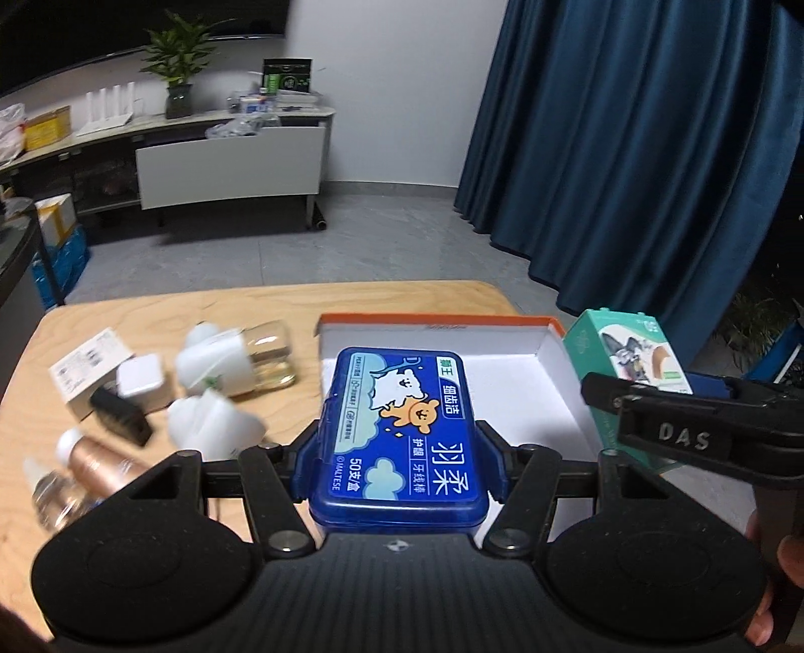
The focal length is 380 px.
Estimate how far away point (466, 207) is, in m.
1.656
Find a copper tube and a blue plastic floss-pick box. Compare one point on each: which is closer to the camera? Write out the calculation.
Copper tube: at (101, 462), depth ≈ 17.4 cm
Blue plastic floss-pick box: at (402, 427), depth ≈ 13.2 cm
Compare the depths: 13.2 < 17.4
Answer: blue plastic floss-pick box
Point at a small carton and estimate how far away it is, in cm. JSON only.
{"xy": [86, 367], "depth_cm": 22.5}
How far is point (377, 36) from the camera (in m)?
1.149
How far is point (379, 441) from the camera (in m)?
0.127
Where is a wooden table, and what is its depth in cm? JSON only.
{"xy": [282, 302], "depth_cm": 37.1}
